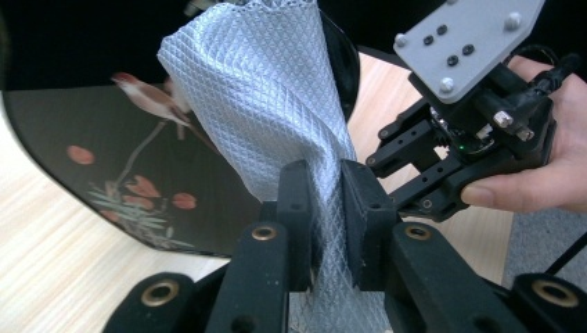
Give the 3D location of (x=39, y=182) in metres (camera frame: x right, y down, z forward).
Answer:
(-0.260, 0.016, 0.305)

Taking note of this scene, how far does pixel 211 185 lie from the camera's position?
0.636ft

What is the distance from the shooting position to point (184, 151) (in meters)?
0.172

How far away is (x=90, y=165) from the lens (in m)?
0.182

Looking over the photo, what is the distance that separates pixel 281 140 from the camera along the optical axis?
96mm

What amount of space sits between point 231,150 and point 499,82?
4.61 inches

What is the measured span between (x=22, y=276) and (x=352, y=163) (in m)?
0.310

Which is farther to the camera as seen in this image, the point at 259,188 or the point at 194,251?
the point at 194,251

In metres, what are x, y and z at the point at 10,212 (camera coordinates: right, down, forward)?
(-0.271, 0.044, 0.285)

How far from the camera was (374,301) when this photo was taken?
0.280 ft

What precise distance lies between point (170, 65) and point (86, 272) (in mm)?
252

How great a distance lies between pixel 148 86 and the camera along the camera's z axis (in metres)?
0.142

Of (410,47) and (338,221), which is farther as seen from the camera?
(410,47)

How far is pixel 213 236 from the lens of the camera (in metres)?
0.245

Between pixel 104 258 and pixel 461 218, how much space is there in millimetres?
338

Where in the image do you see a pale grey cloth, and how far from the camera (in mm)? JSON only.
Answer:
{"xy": [263, 97], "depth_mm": 90}

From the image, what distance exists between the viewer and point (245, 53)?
91mm

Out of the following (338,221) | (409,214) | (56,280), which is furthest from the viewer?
(56,280)
